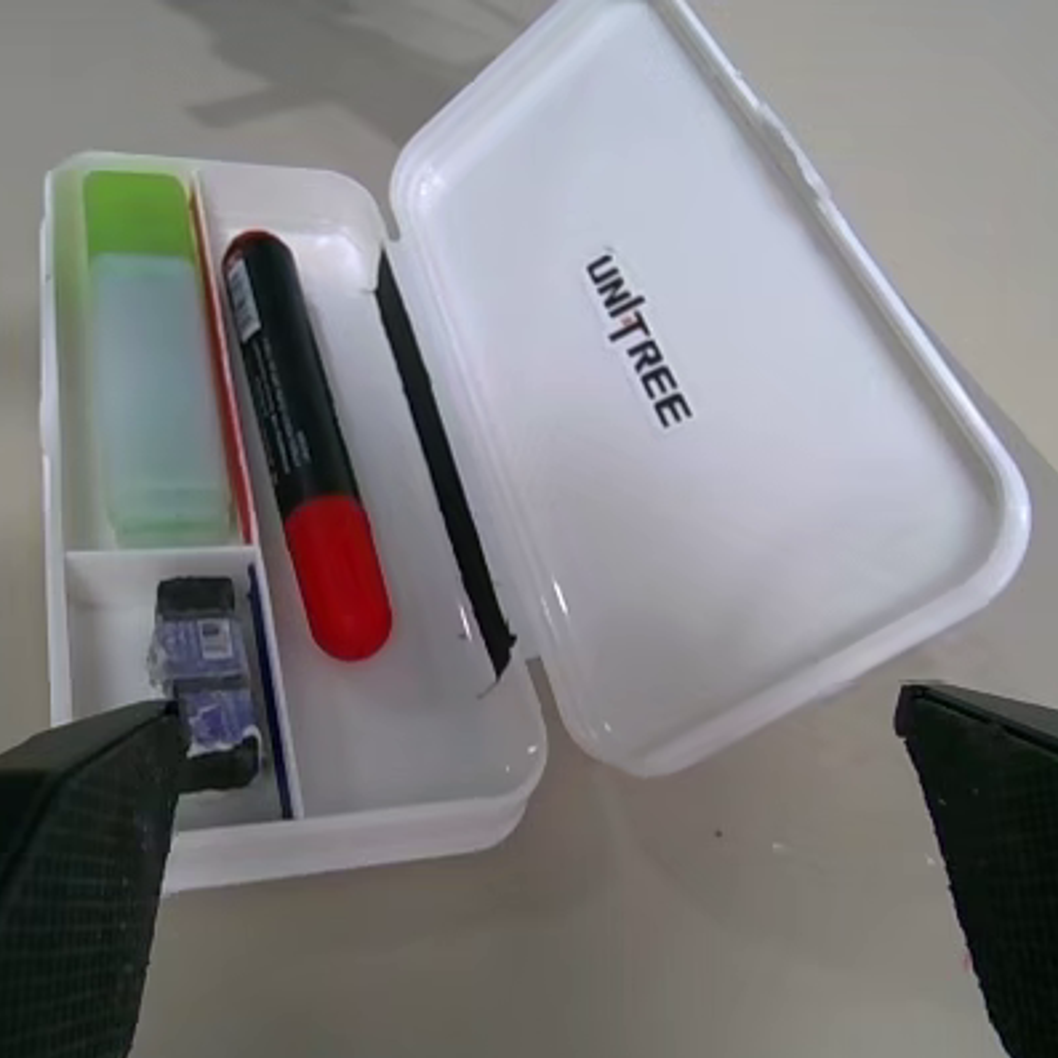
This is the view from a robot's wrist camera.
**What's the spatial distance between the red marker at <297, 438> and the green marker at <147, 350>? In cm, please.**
approximately 4.8 centimetres

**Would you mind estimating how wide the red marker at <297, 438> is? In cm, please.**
approximately 1.7 centimetres

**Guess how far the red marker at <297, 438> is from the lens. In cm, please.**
approximately 22.6 centimetres

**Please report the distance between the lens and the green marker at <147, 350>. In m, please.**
approximately 0.244 metres

